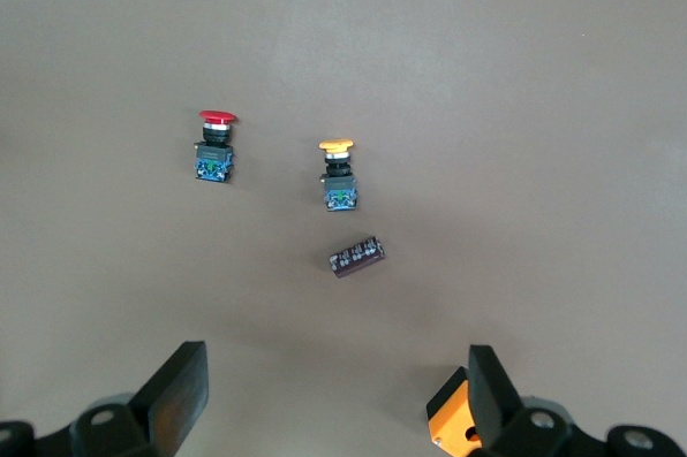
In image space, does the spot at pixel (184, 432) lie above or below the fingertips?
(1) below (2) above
1
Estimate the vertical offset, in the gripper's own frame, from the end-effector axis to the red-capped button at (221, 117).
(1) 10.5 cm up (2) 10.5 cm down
1
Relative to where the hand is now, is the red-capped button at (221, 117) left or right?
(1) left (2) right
1
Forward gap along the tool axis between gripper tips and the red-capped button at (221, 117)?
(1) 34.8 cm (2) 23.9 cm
1
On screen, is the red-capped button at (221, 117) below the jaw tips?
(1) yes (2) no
2
